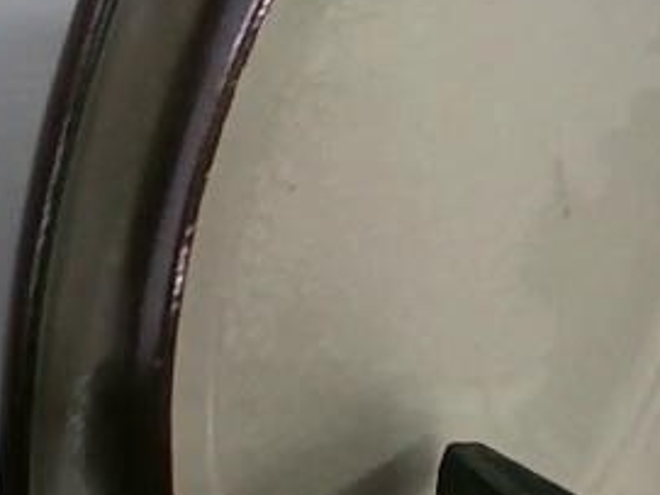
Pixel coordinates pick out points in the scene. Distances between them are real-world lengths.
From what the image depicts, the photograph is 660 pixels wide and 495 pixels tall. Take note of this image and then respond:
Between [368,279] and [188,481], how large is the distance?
3.9cm

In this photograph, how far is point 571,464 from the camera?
0.186 meters

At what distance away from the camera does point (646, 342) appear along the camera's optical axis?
0.196 metres

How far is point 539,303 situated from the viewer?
16.6cm

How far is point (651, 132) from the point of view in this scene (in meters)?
0.180

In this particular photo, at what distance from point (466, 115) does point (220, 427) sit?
60 mm

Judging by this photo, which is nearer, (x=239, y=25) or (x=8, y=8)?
(x=239, y=25)

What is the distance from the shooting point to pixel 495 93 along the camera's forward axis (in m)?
0.148

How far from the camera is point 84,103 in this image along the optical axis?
7.9 cm

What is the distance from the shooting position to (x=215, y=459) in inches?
4.47

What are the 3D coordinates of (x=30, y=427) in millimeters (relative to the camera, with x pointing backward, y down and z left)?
(-78, 15, 26)

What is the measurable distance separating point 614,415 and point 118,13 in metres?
0.145

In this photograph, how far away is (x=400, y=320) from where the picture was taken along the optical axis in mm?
140

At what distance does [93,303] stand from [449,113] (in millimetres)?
72

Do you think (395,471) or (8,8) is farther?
(8,8)

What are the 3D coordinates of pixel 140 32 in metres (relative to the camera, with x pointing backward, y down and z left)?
(-0.083, -0.018, 0.016)

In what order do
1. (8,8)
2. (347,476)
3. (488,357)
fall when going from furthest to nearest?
(8,8) → (488,357) → (347,476)

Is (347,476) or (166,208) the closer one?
(166,208)

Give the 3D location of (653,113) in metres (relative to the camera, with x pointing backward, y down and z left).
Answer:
(-0.179, -0.023, -0.056)

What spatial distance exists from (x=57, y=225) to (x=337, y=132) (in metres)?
0.052

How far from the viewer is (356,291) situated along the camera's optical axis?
5.16 inches

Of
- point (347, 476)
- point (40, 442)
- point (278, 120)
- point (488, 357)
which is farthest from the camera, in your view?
point (488, 357)

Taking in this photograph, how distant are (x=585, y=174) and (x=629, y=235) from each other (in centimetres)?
2.0
